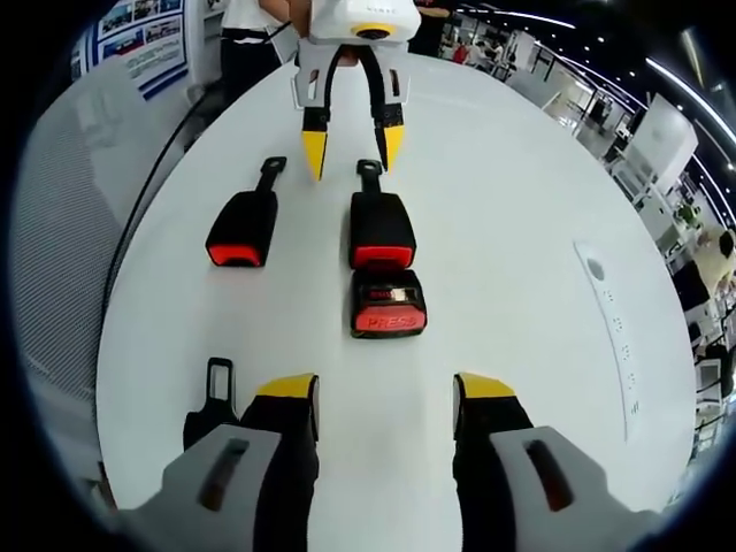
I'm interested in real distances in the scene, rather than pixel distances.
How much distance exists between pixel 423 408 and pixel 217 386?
14.7cm

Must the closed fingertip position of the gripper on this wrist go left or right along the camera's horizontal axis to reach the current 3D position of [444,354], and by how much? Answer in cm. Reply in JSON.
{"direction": "right", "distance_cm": 4.7}

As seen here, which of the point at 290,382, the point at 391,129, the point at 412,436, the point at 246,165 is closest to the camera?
the point at 290,382

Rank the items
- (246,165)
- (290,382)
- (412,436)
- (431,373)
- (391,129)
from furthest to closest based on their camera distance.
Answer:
(246,165) → (391,129) → (431,373) → (412,436) → (290,382)

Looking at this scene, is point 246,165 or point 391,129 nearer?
point 391,129

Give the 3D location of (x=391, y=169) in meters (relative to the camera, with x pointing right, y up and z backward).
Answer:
(0.018, 0.126, -0.277)

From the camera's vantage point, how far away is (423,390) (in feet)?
0.511

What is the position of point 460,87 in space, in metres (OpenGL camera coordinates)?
(0.264, 0.584, -0.568)

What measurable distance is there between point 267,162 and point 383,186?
0.145 meters

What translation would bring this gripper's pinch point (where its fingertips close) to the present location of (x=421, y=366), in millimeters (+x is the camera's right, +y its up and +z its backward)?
(28, -5, -39)

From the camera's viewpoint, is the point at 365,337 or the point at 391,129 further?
the point at 391,129

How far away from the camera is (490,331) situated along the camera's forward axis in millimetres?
186

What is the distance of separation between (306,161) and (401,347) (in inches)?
9.45

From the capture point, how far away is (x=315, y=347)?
0.529 ft

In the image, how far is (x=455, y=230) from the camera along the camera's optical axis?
241 mm

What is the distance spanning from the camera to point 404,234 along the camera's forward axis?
186 millimetres

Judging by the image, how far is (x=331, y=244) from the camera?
8.25 inches

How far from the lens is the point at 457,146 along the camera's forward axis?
0.334 meters

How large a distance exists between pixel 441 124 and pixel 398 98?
9.35 inches

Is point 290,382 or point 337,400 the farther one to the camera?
point 337,400

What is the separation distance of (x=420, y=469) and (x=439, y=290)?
144 millimetres

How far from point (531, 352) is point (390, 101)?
10.31 inches

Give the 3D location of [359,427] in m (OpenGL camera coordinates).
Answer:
(-0.011, -0.101, -0.137)

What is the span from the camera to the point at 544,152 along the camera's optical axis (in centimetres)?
41.8

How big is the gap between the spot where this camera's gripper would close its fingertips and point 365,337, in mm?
45

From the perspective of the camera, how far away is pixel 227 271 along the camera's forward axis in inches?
7.09

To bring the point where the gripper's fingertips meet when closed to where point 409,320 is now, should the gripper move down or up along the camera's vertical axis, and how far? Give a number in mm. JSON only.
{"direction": "up", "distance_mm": 30}
